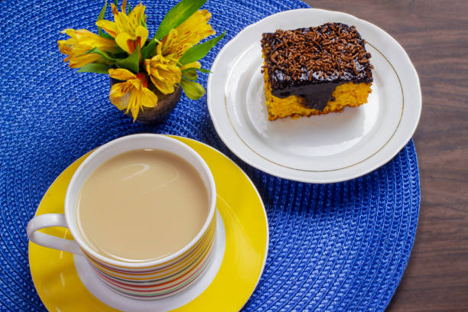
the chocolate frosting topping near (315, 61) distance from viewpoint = 585 mm
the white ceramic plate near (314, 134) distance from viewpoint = 594 mm
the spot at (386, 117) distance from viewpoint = 589 mm
